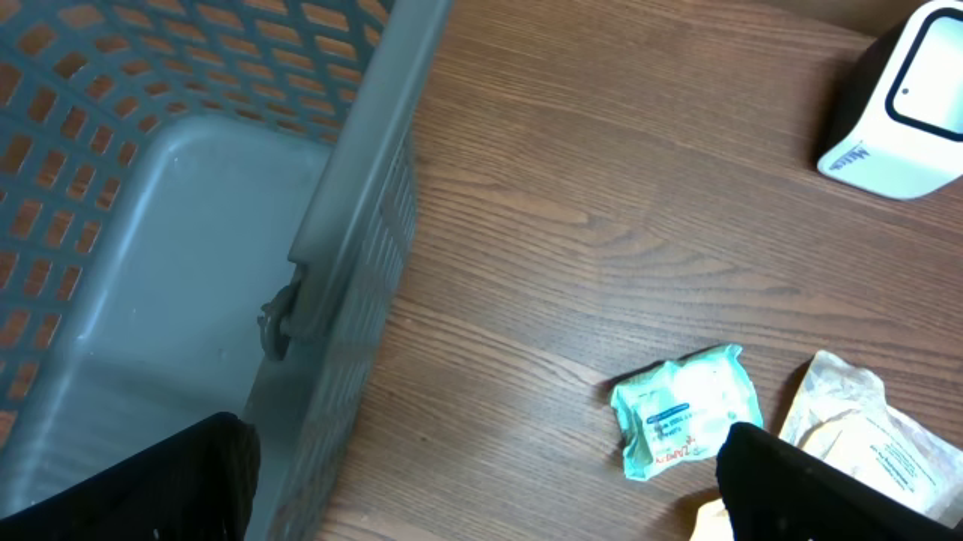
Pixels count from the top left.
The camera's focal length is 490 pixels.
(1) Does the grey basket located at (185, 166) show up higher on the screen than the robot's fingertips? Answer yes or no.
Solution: yes
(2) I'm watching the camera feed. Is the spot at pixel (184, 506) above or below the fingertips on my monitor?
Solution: below
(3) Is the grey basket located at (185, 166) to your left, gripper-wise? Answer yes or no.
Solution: yes
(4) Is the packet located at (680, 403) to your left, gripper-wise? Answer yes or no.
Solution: no
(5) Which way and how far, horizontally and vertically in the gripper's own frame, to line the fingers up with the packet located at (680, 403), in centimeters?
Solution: right by 14.9 centimeters / down by 17.8 centimeters
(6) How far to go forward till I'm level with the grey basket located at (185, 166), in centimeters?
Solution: around 32.5 centimeters
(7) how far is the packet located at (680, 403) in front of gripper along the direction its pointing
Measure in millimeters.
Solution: around 215 millimeters
